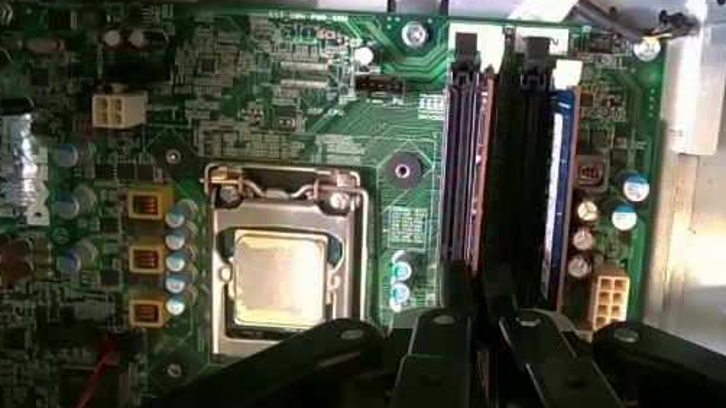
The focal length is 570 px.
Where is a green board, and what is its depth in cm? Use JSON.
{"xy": [253, 84], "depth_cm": 18.1}
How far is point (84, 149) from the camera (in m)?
0.183
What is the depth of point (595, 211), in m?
0.172
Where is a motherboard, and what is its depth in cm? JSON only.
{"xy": [206, 181], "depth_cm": 18.0}
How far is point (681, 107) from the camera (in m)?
0.185
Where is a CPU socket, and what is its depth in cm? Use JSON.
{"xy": [289, 227], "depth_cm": 18.3}
